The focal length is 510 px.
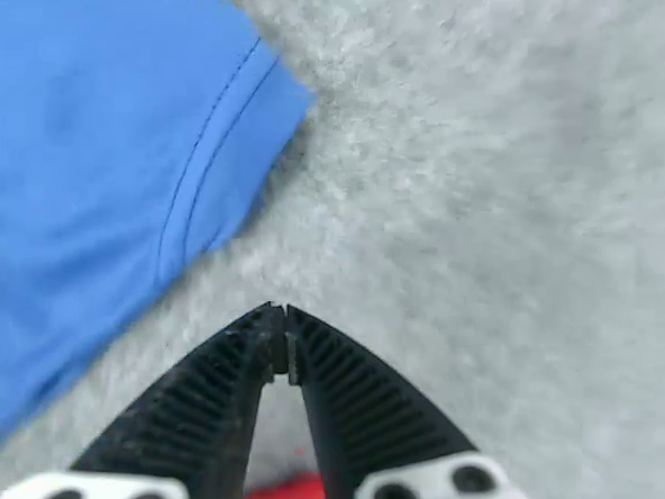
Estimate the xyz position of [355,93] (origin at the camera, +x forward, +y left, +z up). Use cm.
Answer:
(17.4, -0.8, 5.3)

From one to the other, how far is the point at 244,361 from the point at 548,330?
16.5cm

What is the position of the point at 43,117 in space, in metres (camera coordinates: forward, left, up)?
(0.147, 0.084, 0.038)

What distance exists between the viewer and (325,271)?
19.0cm

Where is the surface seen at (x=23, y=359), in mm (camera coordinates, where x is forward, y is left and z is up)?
(166, 101, -36)

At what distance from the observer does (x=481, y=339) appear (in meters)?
0.218

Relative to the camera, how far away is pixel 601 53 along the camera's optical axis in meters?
0.193

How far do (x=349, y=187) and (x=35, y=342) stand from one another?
11.7 cm

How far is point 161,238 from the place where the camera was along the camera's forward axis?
162 millimetres

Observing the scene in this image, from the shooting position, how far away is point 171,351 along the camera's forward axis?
0.603 feet

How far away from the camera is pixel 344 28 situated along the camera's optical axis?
0.166 meters

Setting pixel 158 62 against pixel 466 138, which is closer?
pixel 158 62

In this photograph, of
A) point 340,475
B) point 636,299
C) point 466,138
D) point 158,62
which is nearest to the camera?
point 340,475

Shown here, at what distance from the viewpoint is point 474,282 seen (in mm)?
209

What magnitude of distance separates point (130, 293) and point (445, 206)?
0.117 metres

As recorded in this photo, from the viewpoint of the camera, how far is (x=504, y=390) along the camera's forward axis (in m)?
0.231

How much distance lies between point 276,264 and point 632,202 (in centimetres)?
15.4

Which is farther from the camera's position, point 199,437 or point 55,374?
point 55,374

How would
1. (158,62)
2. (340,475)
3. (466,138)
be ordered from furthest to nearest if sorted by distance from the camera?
(466,138) > (158,62) > (340,475)

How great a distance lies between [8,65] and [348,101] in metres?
0.102

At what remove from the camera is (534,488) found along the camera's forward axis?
0.256 metres

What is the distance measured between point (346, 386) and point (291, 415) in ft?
0.359

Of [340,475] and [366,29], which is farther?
[366,29]
